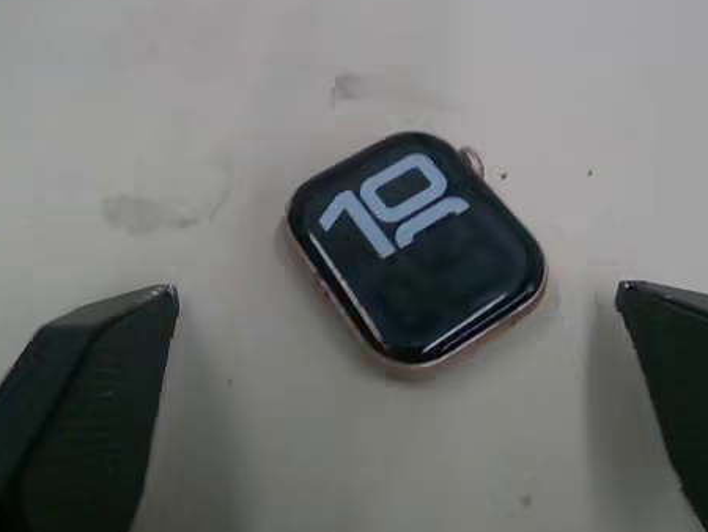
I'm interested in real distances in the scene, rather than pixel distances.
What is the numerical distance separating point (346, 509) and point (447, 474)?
0.050ft

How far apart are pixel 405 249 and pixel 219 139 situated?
4.7cm

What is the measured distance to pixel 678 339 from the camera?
0.286ft

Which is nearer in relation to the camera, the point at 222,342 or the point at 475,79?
the point at 222,342

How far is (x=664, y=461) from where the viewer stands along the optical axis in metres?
0.093

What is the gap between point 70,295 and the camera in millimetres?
104

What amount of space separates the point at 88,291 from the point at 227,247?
2.4cm

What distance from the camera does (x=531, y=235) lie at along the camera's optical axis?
0.106 meters

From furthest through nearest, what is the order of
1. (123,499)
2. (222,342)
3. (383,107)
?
(383,107) > (222,342) > (123,499)

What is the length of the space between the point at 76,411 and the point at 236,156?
0.066m

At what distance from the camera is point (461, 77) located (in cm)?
13.4

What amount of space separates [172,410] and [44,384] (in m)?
0.032

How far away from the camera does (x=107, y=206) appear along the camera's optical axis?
113 mm

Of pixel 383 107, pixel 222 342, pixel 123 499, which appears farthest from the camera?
pixel 383 107

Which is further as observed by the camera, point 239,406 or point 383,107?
point 383,107

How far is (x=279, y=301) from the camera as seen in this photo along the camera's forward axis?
4.08 inches

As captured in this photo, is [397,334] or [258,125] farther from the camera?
[258,125]

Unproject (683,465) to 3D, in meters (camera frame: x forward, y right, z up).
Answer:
(0.088, 0.046, -0.028)

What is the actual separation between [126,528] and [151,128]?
0.076 m

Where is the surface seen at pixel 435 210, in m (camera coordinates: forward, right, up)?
(0.105, 0.014, 0.009)

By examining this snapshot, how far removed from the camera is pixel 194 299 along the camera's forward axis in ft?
0.341

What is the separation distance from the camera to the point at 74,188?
11.5 centimetres

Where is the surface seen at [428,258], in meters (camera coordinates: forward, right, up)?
(0.101, 0.012, 0.001)
